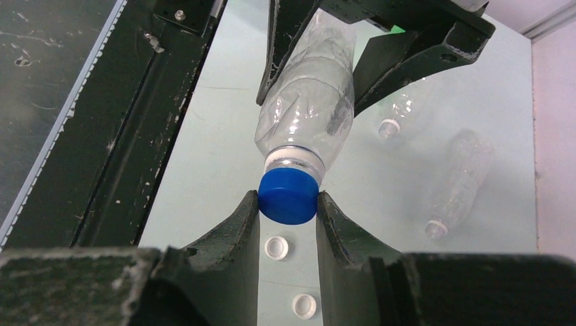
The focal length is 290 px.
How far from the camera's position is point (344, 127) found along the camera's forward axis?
17.2 cm

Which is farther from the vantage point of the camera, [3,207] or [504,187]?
[504,187]

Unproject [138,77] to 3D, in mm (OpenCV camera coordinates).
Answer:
(-203, -114, 388)

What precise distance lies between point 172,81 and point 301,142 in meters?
0.32

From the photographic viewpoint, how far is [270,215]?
0.14 meters

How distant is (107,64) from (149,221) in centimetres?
21.2

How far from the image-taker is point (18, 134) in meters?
0.33

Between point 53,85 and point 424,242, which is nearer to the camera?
point 53,85

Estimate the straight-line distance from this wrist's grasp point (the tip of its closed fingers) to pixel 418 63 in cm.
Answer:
9.7

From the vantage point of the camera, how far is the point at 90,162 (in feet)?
1.14

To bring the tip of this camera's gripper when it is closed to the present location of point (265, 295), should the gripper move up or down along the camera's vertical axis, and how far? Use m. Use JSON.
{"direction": "down", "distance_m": 0.157}

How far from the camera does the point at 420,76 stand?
0.16 m

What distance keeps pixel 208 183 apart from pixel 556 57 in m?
0.83

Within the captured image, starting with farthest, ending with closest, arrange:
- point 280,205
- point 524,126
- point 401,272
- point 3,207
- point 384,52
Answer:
point 524,126, point 3,207, point 384,52, point 280,205, point 401,272

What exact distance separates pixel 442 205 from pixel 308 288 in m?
0.25

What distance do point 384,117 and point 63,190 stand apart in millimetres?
456

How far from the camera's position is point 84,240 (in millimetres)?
332

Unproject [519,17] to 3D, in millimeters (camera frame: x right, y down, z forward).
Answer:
(564, -360, 713)

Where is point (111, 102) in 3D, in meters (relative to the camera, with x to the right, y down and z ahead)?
(-0.228, -0.078, 0.370)

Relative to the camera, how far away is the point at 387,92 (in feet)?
0.59

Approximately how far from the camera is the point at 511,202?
0.58m

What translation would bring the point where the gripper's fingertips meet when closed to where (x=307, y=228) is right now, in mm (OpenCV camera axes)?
(25, 77, 277)

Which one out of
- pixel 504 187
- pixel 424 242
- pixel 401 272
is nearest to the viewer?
pixel 401 272

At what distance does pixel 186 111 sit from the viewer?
0.41 metres

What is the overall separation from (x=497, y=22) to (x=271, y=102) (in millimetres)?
788

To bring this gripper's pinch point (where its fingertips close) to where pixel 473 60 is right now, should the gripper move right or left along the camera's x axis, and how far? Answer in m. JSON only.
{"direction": "right", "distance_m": 0.085}
